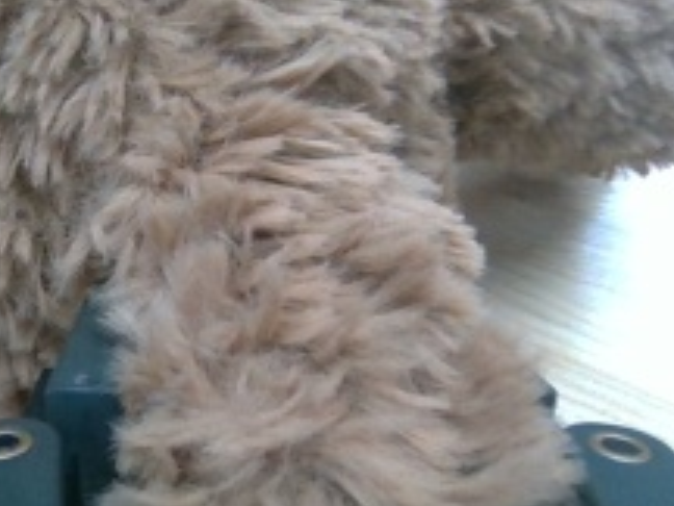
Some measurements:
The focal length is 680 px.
- Which of these two is further from the camera: the brown furry limb seen at (316, 482), point (326, 14)?
= point (326, 14)
- From this vantage point, how far off is point (301, 176), in centimetres? Number only.
= 7.9
- What is the depth value of point (145, 179), in centimetres? Number only.
= 7.8
